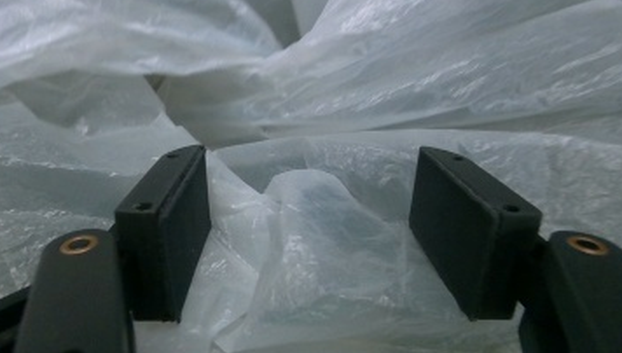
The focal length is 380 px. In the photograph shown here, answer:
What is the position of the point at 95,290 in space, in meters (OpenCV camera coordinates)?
(-0.035, 0.018, 0.058)

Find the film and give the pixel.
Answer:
[313,256]

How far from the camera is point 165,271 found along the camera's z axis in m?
0.076

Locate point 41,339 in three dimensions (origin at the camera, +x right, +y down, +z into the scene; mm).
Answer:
(-37, 22, 49)

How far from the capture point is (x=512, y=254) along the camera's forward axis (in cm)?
7.9

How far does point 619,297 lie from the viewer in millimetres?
61

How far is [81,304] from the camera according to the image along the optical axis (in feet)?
0.181

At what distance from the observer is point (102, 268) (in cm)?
6.3

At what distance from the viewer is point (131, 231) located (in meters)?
0.073

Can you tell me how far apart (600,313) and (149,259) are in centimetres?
7.8

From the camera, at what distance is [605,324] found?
0.184 ft

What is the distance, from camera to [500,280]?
0.265 ft
